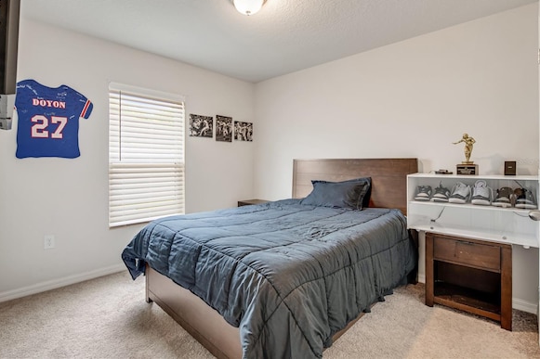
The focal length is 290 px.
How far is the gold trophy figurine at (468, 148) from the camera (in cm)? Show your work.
Opposite edges: (464, 133), (468, 175)
True size ≈ 36.5 cm
Apparent size = sqrt((468 - 464)^2 + (175 - 133)^2) = 42 px
Depth = focal length * true size / apparent size = 290 * 36.5 / 42 = 252.0 cm
